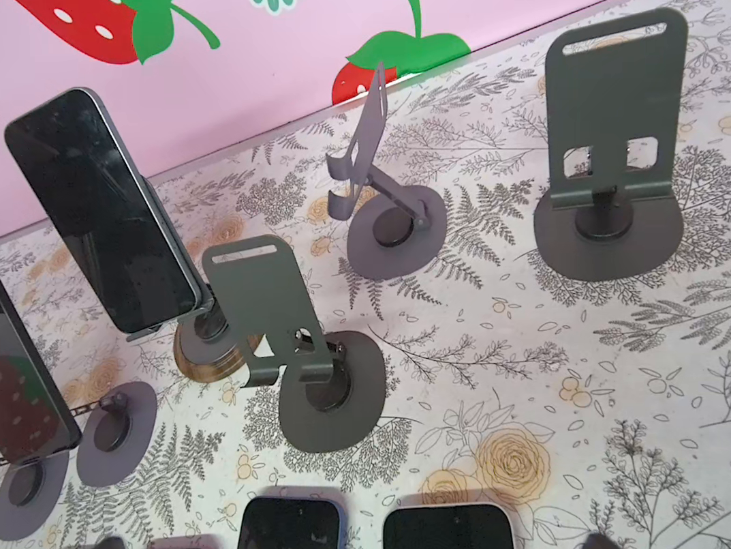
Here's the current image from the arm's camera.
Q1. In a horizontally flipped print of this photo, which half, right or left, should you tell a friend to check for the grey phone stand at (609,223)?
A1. left

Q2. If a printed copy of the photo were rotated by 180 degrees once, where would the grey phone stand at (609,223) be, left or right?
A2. left

